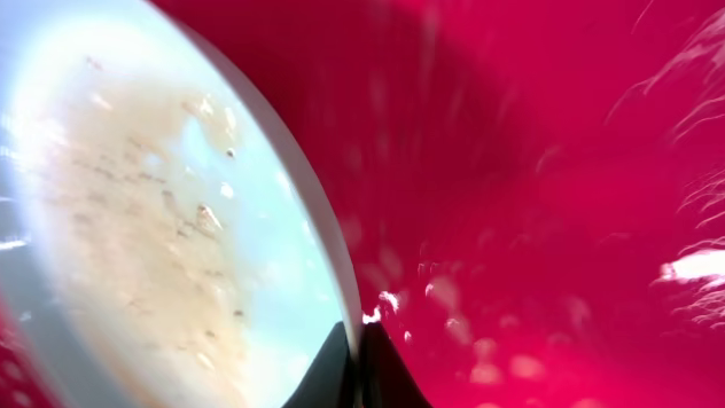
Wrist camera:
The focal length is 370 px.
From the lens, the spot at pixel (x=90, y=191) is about 5 in away.
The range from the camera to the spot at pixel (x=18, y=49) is 5 in.
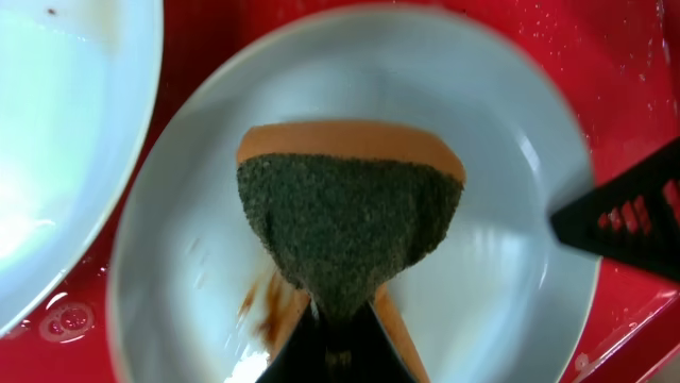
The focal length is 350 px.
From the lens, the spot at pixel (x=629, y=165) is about 8 in away.
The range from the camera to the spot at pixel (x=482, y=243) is 6 in.
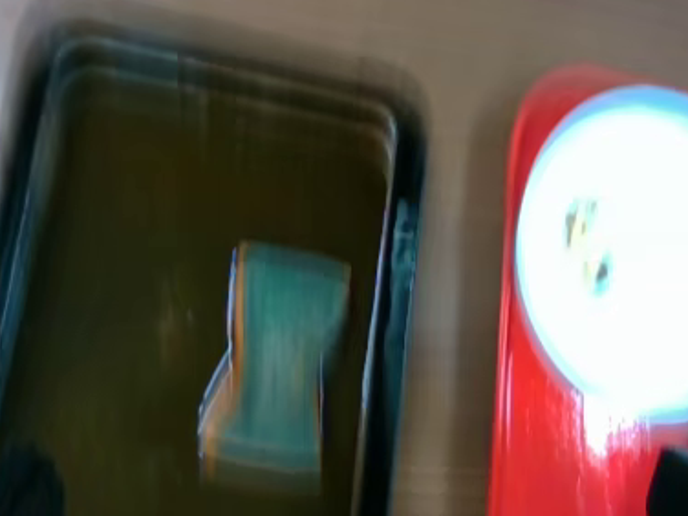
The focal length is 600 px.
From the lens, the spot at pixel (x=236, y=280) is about 12 in away.
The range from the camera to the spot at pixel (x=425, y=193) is 13 in.
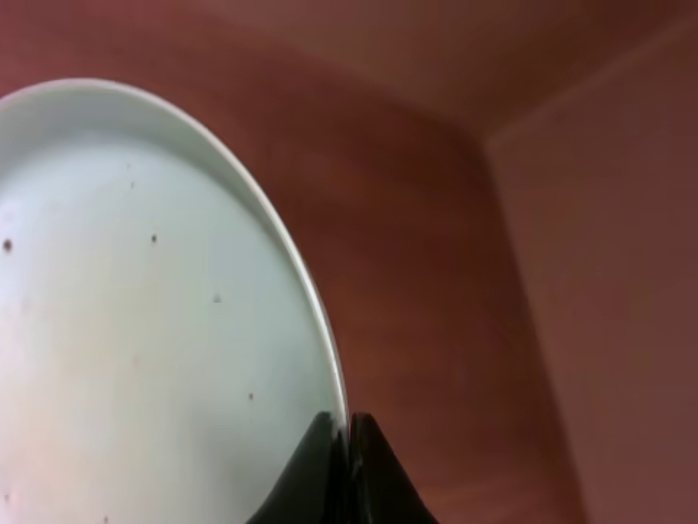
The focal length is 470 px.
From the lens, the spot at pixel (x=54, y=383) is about 5 in away.
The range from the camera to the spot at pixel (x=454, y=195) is 28 in.
